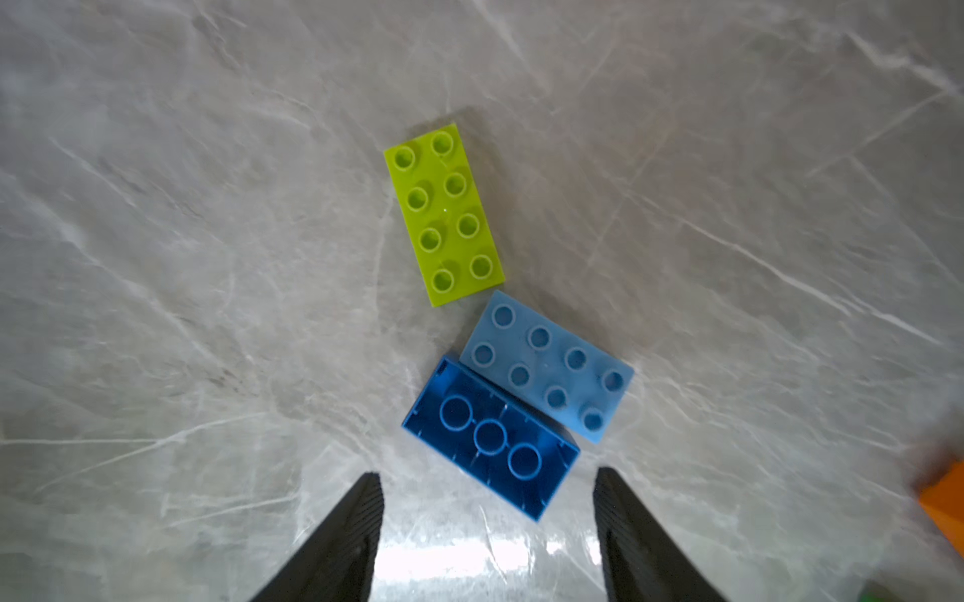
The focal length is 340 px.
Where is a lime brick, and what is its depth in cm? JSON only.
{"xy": [433, 182], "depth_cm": 13.7}
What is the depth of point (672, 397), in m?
0.15
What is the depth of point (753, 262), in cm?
15.2
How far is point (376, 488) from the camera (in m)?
0.10
